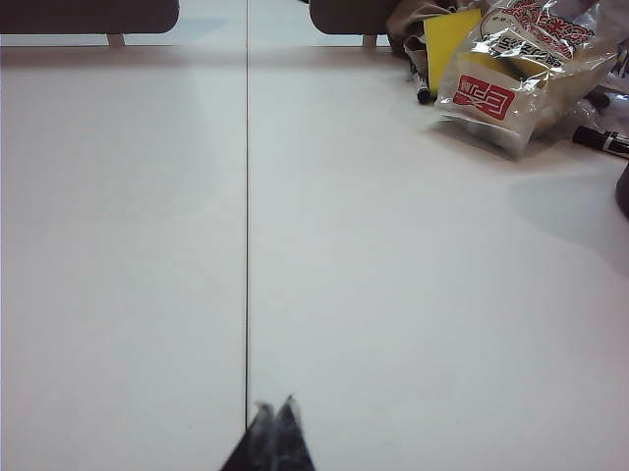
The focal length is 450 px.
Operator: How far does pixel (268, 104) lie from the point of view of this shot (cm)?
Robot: Roughly 53.6 centimetres.
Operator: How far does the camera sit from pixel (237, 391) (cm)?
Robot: Approximately 22.8 centimetres.
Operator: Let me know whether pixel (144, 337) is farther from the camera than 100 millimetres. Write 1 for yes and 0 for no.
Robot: 1
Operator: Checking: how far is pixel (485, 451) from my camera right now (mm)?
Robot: About 207 millimetres.
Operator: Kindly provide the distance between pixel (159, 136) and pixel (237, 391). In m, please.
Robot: Looks like 0.314 metres.
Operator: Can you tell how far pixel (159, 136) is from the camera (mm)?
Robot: Depth: 456 millimetres.
